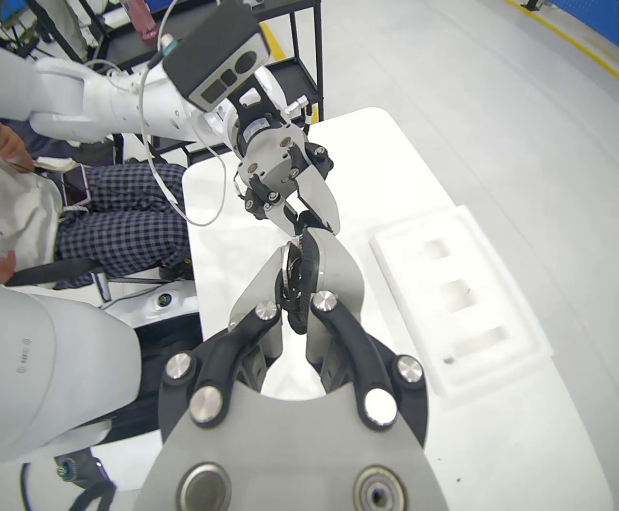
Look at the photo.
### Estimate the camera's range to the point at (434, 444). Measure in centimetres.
roughly 34.8cm

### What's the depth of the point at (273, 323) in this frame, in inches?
roughly 3.2in

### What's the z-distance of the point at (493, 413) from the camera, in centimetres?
roughly 35.3cm

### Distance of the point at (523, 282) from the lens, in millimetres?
roughly 964mm

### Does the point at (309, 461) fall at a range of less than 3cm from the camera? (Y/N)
N

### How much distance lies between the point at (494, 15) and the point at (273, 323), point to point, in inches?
roughly 128.9in

